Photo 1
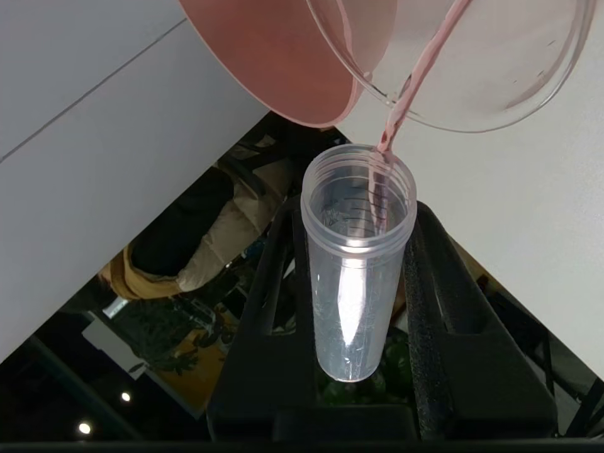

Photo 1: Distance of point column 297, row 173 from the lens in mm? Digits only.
1210

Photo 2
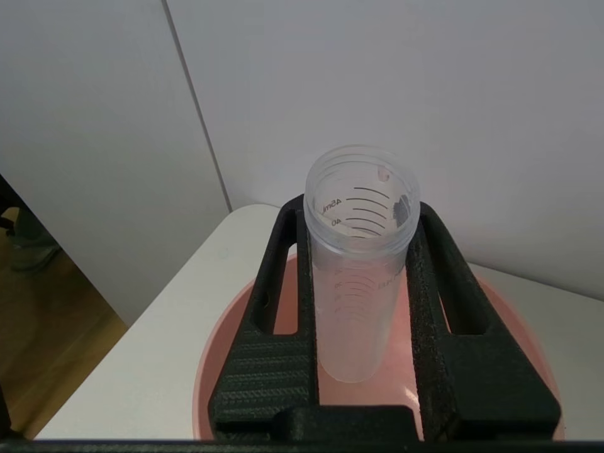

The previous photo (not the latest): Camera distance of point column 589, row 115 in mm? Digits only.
201

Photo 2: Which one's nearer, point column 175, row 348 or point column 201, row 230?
point column 175, row 348

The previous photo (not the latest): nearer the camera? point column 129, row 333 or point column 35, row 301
point column 35, row 301

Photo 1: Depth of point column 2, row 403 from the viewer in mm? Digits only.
3025

